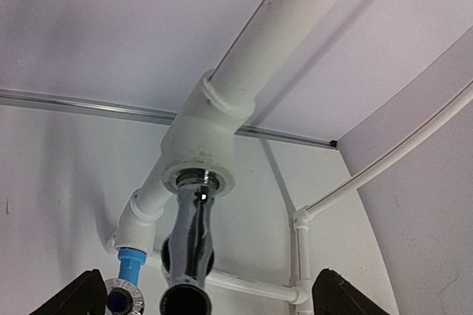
**The chrome faucet @ (191, 242) is fixed. To meet it, should the blue faucet @ (130, 266) go farther from the camera or closer to the camera? Reply with one of those two words.**
closer

**Quick one: is the blue faucet @ (130, 266) closer to the lens than the matte white plastic tee fitting @ (199, 134), or farther?**
farther

**As the picture shows it, must the blue faucet @ (130, 266) be moved right or left so that it lines up with the unmoving gripper?**
right

**The gripper should steer clear of the matte white plastic tee fitting @ (199, 134). Does that mean moving down or up in the image?**
down

**Down or up: in the picture, where is the matte white plastic tee fitting @ (199, 134) compared with the blue faucet @ (130, 266)?**
up

**When the matte white plastic tee fitting @ (199, 134) is moved to the chrome faucet @ (191, 242), is the motion up or down in the image?**
down

